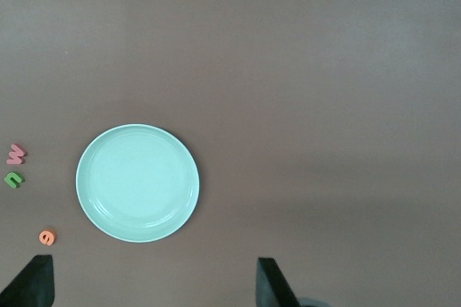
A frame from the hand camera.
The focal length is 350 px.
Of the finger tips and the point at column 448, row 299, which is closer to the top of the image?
The finger tips

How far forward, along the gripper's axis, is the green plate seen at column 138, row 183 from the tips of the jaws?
16.1 inches

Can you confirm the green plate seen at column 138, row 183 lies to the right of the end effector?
No

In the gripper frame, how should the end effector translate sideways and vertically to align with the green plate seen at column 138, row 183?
2.2 inches left, then 2.4 inches down

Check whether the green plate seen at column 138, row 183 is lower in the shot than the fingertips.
No

